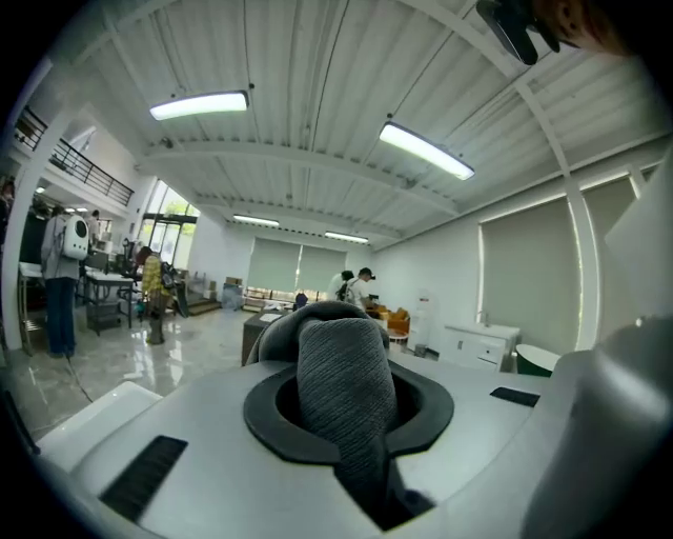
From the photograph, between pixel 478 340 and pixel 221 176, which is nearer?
pixel 478 340

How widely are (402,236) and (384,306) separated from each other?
6.980 ft

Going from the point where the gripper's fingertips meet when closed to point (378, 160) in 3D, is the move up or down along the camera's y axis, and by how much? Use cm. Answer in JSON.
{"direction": "up", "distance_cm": 153.5}

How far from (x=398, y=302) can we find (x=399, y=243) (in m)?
1.736

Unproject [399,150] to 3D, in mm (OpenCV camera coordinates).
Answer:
(713, -1490, 1662)

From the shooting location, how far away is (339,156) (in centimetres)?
190.7

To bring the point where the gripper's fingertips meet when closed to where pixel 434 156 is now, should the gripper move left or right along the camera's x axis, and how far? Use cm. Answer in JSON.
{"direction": "right", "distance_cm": 92.6}

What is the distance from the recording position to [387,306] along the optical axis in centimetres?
467.0

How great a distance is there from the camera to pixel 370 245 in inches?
207.76

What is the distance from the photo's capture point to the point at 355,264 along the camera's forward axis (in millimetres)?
4989

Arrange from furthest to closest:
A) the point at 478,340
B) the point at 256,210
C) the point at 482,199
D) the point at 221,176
the point at 256,210, the point at 221,176, the point at 482,199, the point at 478,340

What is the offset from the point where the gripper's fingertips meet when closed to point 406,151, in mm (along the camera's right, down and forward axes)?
(797, -1531, 1539)

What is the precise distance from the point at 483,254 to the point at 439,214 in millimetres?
1236

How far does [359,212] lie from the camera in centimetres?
350.5

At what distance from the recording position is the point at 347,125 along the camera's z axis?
4.657 feet

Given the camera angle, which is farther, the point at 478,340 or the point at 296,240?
the point at 296,240

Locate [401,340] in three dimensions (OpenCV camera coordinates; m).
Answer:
(1.412, 1.705, 3.502)

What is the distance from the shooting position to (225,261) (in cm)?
410.5

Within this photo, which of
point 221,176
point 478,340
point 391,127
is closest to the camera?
point 391,127

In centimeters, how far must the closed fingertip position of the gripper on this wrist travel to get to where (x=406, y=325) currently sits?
395.5

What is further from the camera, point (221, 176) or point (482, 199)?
point (221, 176)

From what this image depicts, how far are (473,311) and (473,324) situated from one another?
23.2 centimetres

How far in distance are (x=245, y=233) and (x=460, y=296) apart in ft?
18.395

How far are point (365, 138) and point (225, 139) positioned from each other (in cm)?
186.8

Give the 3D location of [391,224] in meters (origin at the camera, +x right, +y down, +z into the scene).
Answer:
(1.290, -1.154, 3.961)

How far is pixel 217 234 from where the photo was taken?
408.2cm

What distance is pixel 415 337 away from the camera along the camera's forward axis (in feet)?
9.652
